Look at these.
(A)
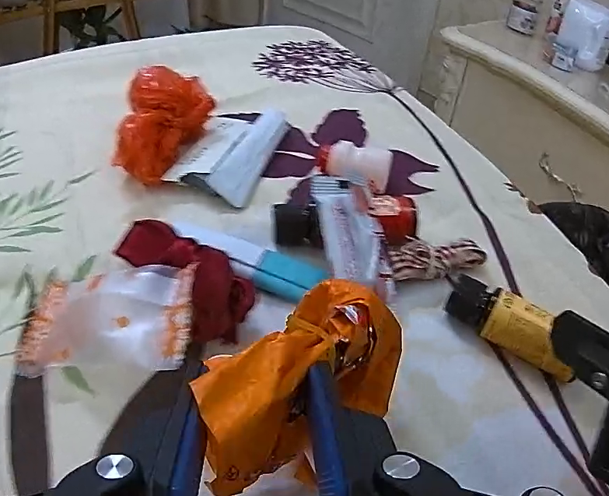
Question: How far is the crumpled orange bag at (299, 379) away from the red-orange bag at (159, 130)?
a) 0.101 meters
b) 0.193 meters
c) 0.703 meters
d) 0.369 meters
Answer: b

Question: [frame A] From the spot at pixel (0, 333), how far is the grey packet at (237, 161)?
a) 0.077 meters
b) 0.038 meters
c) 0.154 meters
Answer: c

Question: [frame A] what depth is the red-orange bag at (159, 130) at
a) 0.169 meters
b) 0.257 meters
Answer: b

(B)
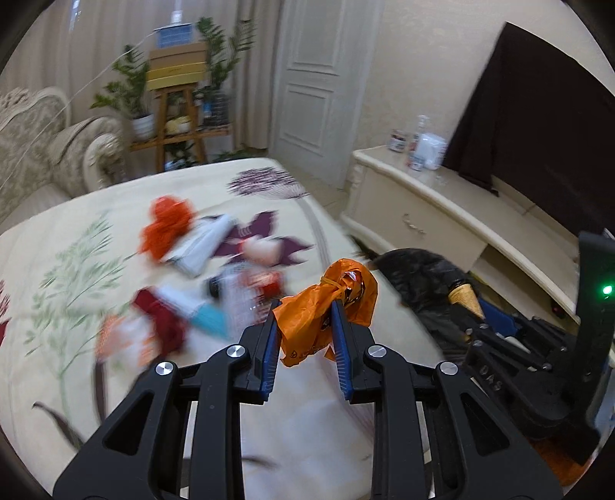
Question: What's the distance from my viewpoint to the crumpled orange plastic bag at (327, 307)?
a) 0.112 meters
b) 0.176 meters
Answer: a

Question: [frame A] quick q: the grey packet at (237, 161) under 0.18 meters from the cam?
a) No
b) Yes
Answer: a

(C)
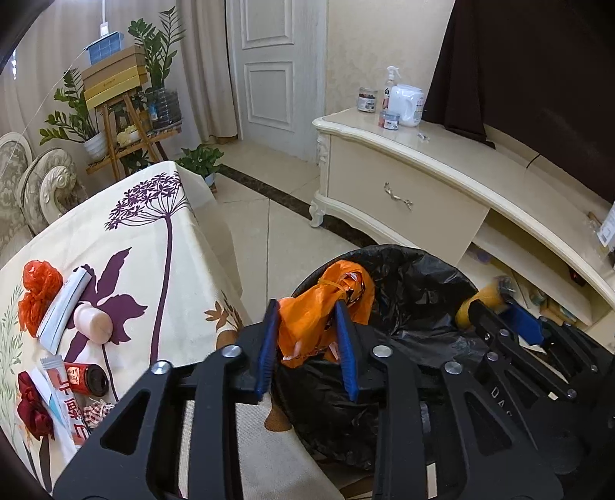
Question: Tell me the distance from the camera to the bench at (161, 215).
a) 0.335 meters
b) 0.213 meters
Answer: b

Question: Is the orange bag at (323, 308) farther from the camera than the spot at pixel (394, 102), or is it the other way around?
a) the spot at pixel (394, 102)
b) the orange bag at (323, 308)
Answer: a

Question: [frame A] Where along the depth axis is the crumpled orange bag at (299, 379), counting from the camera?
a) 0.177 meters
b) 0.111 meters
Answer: b

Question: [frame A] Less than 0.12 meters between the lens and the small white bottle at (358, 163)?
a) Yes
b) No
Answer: b

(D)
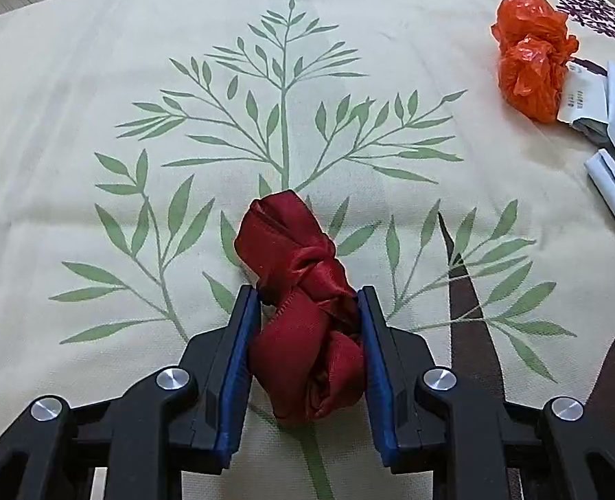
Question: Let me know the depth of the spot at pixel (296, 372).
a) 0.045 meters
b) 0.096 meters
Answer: b

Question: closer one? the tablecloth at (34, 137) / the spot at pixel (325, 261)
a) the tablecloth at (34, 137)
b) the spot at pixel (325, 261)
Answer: b

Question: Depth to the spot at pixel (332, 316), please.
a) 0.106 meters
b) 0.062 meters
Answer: a

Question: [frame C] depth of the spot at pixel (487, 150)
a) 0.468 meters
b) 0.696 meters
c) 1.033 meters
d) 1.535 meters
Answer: b

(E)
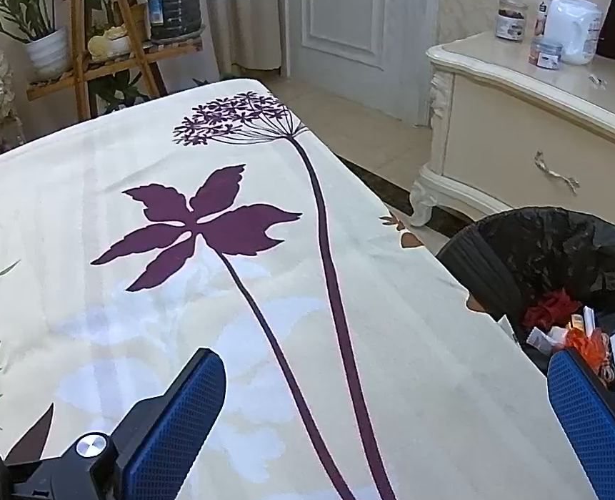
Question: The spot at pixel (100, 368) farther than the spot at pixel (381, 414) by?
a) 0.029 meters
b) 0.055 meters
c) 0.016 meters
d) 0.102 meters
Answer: a

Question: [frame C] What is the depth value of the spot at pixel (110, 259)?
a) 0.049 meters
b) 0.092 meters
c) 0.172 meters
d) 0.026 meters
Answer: c

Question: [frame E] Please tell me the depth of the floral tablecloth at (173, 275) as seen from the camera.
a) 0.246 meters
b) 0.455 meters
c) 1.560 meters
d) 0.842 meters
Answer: a

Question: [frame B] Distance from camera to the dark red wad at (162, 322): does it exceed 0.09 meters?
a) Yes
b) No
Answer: a

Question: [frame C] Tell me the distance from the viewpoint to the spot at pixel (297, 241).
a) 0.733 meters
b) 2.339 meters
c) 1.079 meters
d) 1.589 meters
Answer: c

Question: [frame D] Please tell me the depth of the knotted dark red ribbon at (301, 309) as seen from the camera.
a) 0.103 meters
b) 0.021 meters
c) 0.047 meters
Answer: a

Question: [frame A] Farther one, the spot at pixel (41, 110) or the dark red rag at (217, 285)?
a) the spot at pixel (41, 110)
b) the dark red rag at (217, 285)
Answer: a

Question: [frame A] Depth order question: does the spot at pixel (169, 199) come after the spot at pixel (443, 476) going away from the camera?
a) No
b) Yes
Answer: b

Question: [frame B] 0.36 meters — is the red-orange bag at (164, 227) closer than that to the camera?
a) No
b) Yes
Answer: b

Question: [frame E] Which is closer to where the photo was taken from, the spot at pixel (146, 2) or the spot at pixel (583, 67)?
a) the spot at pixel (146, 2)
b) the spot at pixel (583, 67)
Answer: b

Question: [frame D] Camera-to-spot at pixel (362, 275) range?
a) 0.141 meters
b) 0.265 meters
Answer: a

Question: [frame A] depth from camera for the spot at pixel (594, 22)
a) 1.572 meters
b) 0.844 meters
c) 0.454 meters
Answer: b

